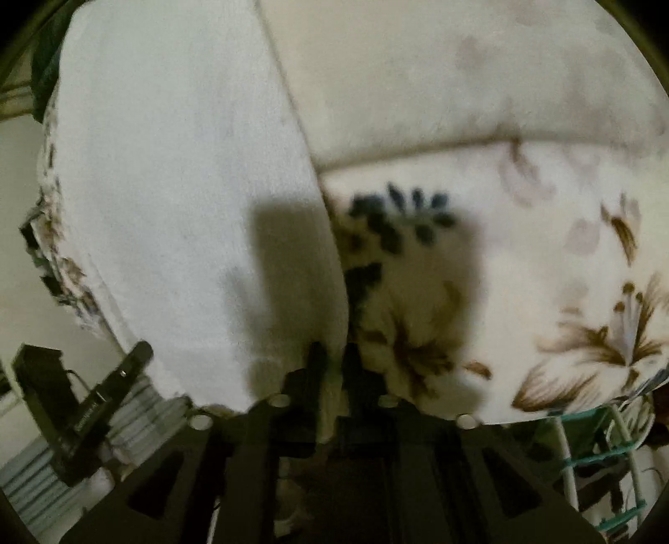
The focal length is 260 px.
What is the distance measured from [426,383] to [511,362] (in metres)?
0.041

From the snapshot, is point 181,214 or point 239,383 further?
point 239,383

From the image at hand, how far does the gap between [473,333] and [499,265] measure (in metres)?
0.029

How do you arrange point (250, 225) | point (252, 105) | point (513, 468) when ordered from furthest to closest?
point (250, 225)
point (252, 105)
point (513, 468)

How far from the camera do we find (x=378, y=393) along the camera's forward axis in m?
0.082

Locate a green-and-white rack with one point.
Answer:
(606, 456)

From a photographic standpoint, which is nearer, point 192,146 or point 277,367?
point 192,146

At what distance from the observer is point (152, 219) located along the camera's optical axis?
111 millimetres

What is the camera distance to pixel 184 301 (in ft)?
0.427

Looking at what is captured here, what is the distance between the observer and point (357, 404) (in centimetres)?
7.9

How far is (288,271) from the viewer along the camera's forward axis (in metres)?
0.102

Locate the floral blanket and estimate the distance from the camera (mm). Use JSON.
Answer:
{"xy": [501, 260], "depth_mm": 77}

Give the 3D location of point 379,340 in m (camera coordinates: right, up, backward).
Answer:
(0.020, -0.024, -0.108)

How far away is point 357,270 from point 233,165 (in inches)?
2.57

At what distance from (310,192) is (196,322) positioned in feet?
0.339

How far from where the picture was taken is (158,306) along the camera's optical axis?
0.462 ft

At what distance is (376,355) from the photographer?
0.366 feet

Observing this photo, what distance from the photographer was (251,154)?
0.083 m

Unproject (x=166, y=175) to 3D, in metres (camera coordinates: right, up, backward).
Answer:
(-0.081, 0.053, -0.096)
